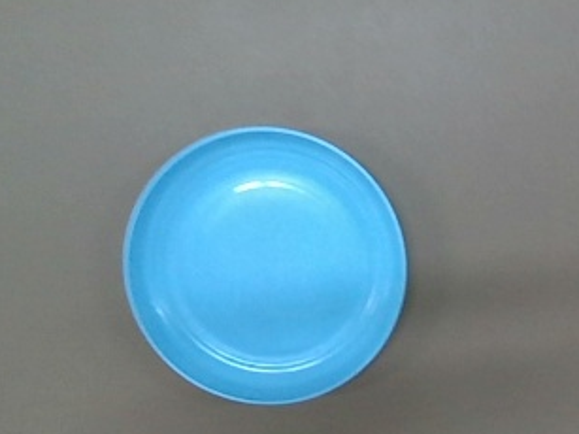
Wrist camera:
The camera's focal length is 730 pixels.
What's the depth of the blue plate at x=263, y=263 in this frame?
The blue plate at x=263, y=263 lies at roughly 53.6 centimeters from the camera.

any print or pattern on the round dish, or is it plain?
It's plain and glossy, with just a few light reflections on it.

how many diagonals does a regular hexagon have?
A hexagon has nine diagonals.

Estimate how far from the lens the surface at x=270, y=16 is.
The z-distance from the camera to the surface at x=270, y=16 is 52.4 centimeters.

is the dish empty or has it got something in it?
empty

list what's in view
There's a blue plate on a plain grey surface.

